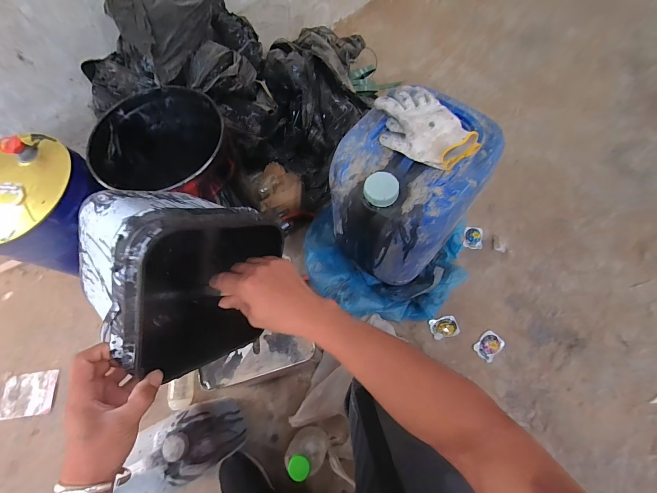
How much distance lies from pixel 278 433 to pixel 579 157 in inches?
47.25

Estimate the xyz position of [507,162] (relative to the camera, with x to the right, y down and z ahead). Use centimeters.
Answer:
(60.4, -28.2, 101.2)

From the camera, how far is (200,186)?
0.637 m

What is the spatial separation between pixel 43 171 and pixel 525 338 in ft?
3.858

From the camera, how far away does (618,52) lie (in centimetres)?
111.4

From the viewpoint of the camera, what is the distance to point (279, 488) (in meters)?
0.685

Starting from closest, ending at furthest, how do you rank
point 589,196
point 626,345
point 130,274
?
point 130,274 → point 626,345 → point 589,196

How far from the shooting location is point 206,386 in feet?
1.944

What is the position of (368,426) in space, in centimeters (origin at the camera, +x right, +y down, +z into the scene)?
(6.9, 31.0, 51.7)

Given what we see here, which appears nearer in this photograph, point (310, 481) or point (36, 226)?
point (36, 226)

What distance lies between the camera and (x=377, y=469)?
481mm

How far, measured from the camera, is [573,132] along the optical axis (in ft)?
3.156

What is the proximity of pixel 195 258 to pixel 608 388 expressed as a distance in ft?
3.310

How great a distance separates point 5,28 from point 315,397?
1.059m

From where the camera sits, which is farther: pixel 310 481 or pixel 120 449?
pixel 310 481

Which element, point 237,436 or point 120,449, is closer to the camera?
point 120,449

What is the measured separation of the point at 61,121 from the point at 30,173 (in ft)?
0.989

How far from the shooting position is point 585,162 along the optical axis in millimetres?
941

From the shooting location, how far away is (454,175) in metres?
0.527

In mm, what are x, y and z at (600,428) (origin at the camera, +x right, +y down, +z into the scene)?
(643, 429, 710)

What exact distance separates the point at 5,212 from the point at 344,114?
79.2 centimetres

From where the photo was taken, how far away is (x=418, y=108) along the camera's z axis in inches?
22.04

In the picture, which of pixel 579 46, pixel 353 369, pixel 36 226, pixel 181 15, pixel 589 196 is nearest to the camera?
pixel 353 369
